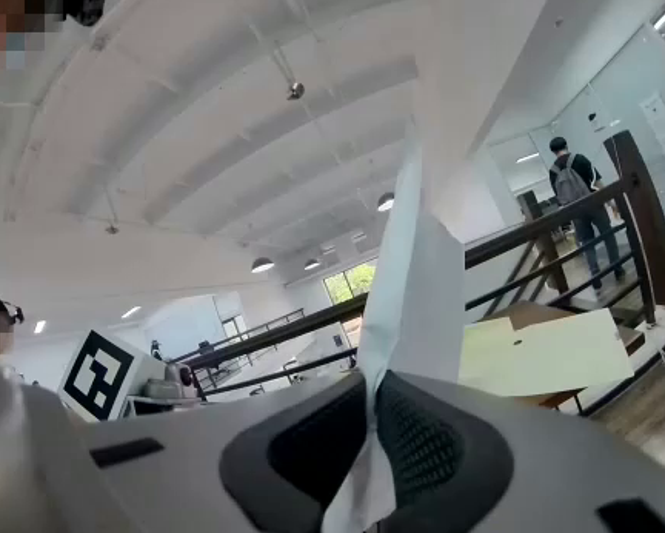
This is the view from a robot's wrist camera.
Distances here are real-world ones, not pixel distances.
From the point at <539, 111> to the point at <508, 264> it is 2.91 m.
The scene depth at the point at <230, 107> is 2.54 m.
In this image, the depth of the point at <354, 248> is roughly 5.62 m.
The z-distance from the camera to the point at <511, 358> is 0.48 m.
Comparing the point at <337, 82> with the point at <467, 259>, the nearer to the camera is the point at <467, 259>.
Measured from the camera, the point at <508, 264> is 2.15 m away.
The point at <539, 111> has a depth from the camera of 2.45 m.
